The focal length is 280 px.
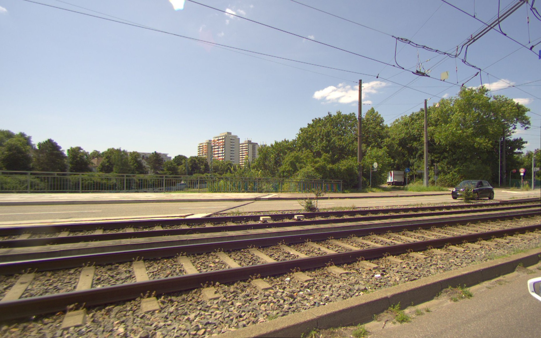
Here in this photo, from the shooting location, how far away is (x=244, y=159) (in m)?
23.3

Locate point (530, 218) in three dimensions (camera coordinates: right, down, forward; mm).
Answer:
(9444, 1678, 10148)

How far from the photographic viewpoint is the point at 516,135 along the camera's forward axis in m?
52.4

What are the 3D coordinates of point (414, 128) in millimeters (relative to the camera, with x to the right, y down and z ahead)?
(30443, -8720, 59401)

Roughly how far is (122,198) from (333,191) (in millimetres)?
16562

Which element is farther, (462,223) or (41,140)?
(41,140)

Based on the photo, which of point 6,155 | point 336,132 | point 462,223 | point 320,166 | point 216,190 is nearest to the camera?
point 462,223

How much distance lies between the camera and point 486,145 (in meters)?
47.6

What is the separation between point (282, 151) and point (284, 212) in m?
25.8

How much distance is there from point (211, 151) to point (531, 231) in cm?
6352

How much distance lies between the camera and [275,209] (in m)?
10.4

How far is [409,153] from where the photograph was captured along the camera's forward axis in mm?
65490

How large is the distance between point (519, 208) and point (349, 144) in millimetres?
20209

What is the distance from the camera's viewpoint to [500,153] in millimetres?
51451

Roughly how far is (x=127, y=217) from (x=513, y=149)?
2640 inches

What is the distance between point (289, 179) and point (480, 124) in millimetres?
42640

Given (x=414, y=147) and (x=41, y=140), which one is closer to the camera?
(x=414, y=147)

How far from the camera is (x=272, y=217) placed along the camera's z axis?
879cm

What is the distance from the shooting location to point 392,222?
8368mm

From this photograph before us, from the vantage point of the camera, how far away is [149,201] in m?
13.6

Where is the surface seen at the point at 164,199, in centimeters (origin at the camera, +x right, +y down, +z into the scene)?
(-572, 145, 1471)

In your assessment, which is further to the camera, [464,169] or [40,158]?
[40,158]

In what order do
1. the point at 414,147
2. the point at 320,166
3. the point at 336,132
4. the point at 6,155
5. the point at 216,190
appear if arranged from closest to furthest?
the point at 216,190 < the point at 320,166 < the point at 336,132 < the point at 414,147 < the point at 6,155
